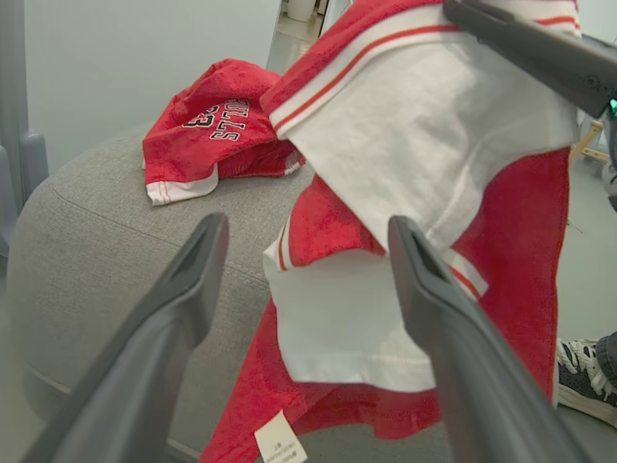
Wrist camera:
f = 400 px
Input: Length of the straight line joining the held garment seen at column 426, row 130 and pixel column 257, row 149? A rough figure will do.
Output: 241 mm
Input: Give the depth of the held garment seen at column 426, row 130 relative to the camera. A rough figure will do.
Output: 183 mm
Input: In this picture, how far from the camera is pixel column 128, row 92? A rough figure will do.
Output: 783 mm
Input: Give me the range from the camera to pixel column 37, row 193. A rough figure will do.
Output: 376 mm
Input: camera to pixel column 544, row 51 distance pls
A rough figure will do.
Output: 159 mm
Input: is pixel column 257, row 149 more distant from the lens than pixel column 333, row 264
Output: yes
